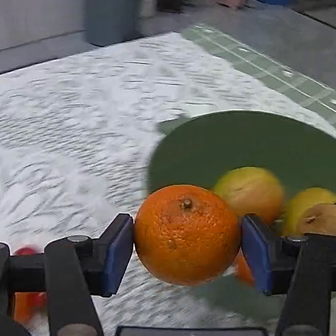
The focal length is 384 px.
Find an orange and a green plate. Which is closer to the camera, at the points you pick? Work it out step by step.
Orange: pixel (187, 233), depth ≈ 13.7 cm
Green plate: pixel (272, 143), depth ≈ 36.4 cm
Comparison: 13.7 < 36.4
Closer to the camera: orange
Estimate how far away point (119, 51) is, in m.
0.619
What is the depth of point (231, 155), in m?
0.363
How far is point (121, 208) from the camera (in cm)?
34.9
